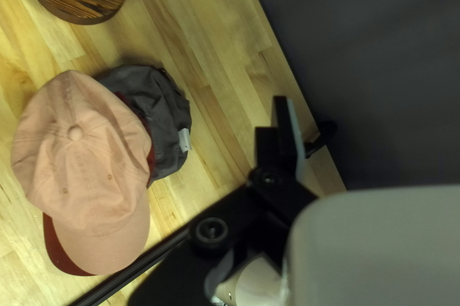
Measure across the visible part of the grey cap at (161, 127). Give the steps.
Physical size ≈ 18.7 cm
Edge pixels: (129, 64), (181, 167)
Size in the image = √((181 − 129)² + (167 − 64)²) = 115 px
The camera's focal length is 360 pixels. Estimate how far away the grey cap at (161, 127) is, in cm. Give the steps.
Distance = focal length × physical size ÷ size in the image = 360 × 18.7 ÷ 115 = 58.5 cm
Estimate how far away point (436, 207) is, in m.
0.073
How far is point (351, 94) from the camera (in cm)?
70.2
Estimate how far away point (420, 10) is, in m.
0.535
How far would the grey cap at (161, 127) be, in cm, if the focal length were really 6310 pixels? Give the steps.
Distance = focal length × physical size ÷ size in the image = 6310 × 18.7 ÷ 115 = 1026.1 cm
